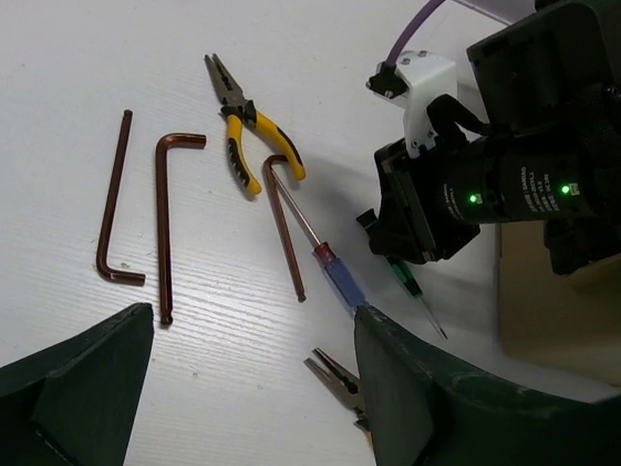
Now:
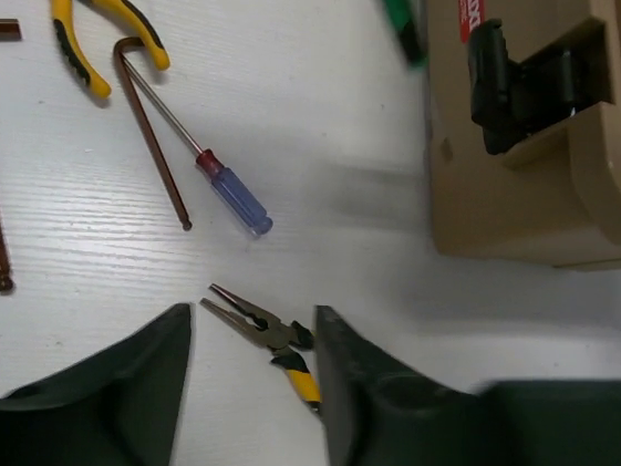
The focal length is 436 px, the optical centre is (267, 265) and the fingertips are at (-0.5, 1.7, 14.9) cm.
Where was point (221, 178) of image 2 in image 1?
[332, 266]
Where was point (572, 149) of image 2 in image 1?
out of view
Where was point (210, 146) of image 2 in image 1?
[327, 240]
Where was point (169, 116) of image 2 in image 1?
[299, 214]
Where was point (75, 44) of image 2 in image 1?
[242, 155]
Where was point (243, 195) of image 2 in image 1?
[347, 281]
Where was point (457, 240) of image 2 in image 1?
[522, 346]
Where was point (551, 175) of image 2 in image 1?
[609, 299]
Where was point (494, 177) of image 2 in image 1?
[558, 294]
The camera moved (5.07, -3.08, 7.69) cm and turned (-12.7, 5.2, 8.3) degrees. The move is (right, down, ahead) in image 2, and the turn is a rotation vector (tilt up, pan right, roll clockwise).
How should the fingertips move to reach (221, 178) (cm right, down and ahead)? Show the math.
Same point in image 1: (332, 266)
Lens distortion: small
With the camera's turn undone = (332, 266) rotated by (12.7, -5.2, -8.3) degrees = (285, 162)
Shift in x = 285 − 221 = 64 px
Pixels from centre = 285 − 267 = 18 px
Depth = (focal length × move right − pixels from centre × move ahead) / shift = (436 × 5.07 − 18 × 7.69) / 64 = (2210.52 − 138.42) / 64 = 2072.1 / 64 = 32.4 cm
Right of the camera = (x − centre x) × depth / focal length = (221 − 267) × 32.4 / 436 = -3.4 cm
Down from the camera = (y − centre y) × depth / focal length = (178 − 265) × 32.4 / 436 = -6.5 cm
From the fingertips = (right, down, depth) − fingertips = (-3.4, -6.5, 32.4) − (-0.5, 1.7, 14.9) = (-2.9, -8.2, 17.5) cm
Between the fingers? no
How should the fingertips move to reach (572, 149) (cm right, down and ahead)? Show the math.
Same point in image 1: out of view, so can't triangulate
Depth by eye ≈ 23.0 cm
Right of the camera ≈ 16.4 cm
Down from the camera ≈ -6.2 cm
From the fingertips = (right, down, depth) − fingertips = (16.4, -6.2, 23.0) − (-0.5, 1.7, 14.9) = (16.9, -7.9, 8.1) cm
Between the fingers? no
